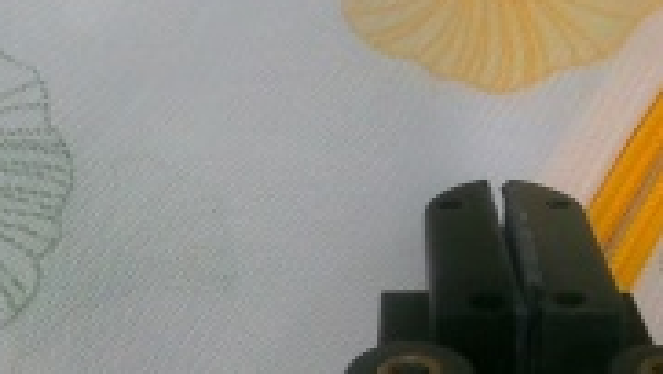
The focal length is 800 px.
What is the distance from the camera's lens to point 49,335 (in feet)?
0.382

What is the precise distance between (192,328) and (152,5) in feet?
0.190

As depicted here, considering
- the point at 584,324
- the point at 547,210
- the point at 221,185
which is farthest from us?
the point at 221,185

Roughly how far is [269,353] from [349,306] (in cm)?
1.3

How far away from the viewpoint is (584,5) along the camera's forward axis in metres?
0.128

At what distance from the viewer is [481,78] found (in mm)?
125

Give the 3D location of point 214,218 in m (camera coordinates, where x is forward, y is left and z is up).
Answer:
(0.122, 0.017, -0.005)

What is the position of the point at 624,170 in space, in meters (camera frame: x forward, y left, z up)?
(0.113, -0.043, 0.003)

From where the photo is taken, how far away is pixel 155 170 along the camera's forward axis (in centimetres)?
12.7

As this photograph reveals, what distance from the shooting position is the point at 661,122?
0.379 feet

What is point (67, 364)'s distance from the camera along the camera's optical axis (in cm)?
11.4

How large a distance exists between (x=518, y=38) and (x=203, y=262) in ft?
0.197

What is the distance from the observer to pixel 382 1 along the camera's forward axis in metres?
0.135

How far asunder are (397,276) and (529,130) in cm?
3.0

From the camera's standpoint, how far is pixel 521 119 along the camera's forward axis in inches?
4.74

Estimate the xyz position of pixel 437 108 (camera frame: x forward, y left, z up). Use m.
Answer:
(0.124, -0.017, 0.012)

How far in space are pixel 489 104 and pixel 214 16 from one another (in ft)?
0.160

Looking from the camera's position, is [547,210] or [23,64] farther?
[23,64]

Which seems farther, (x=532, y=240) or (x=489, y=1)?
(x=489, y=1)

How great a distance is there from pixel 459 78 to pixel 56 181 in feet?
0.208

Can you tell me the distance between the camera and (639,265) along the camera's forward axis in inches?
4.19

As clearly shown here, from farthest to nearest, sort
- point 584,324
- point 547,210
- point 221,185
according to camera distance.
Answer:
1. point 221,185
2. point 547,210
3. point 584,324
